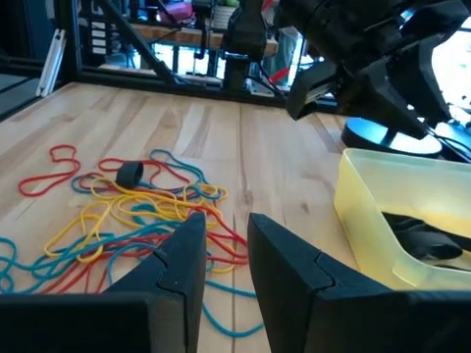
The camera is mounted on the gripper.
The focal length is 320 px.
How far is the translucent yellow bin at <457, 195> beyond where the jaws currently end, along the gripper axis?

10.1 in

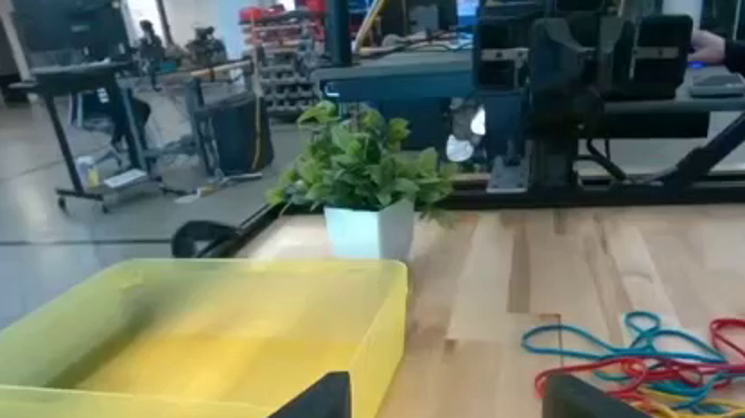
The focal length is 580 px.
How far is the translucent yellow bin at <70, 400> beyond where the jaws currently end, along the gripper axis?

6.6 in

